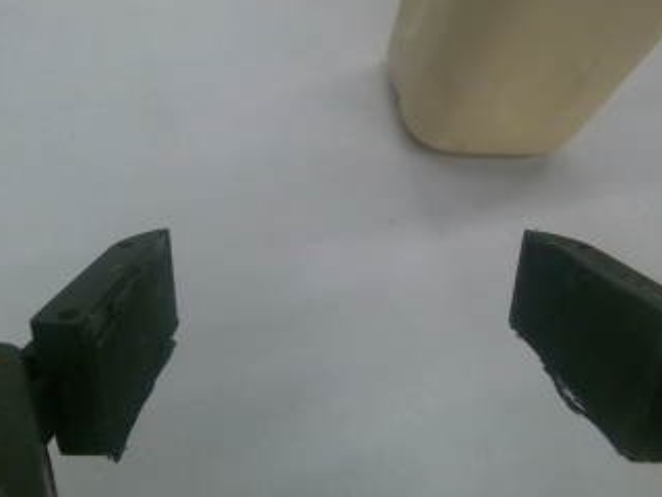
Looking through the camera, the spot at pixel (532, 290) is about ten centimetres away.
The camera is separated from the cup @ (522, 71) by seventeen centimetres.
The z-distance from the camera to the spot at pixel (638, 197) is twenty-two centimetres.
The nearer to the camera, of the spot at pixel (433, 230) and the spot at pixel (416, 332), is the spot at pixel (416, 332).
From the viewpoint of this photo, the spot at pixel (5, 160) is seventeen centimetres away.
